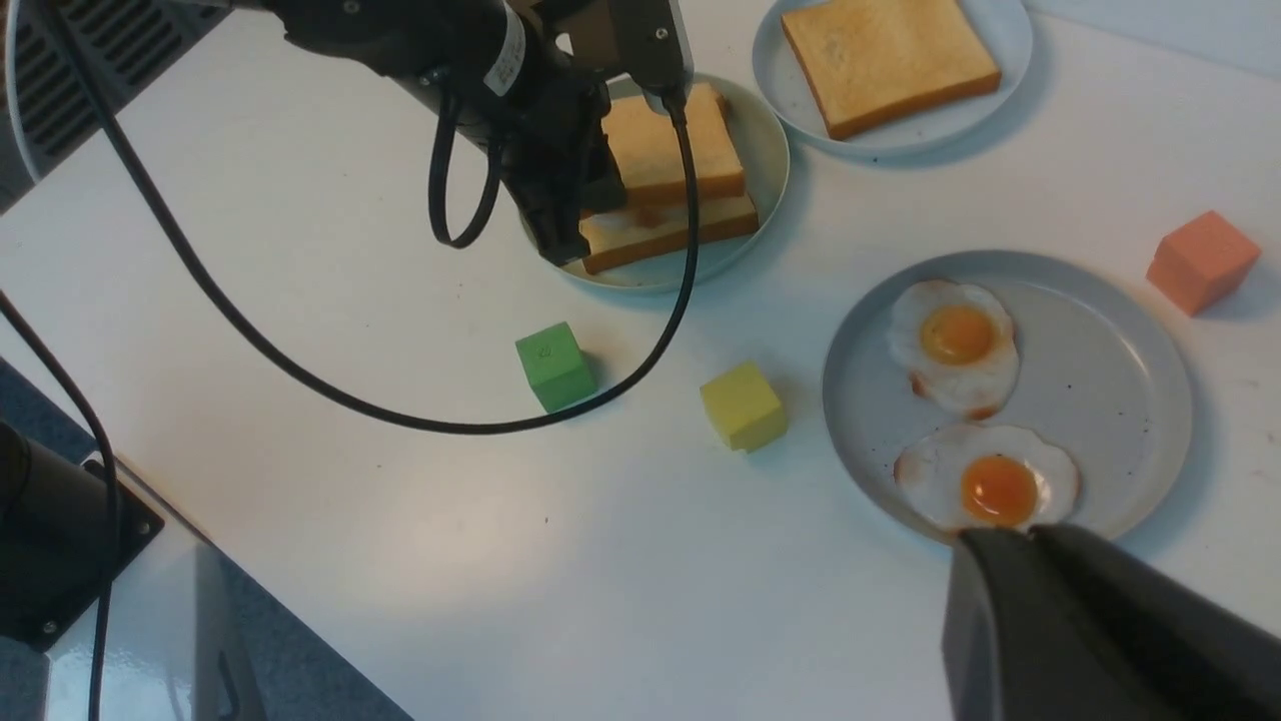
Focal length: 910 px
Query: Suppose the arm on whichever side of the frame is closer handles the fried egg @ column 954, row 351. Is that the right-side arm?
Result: yes
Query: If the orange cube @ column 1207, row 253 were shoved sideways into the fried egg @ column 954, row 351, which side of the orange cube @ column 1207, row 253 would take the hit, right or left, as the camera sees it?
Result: left
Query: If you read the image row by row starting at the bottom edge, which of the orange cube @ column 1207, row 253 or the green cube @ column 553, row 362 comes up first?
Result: the green cube
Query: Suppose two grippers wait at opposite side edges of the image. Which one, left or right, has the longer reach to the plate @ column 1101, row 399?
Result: left
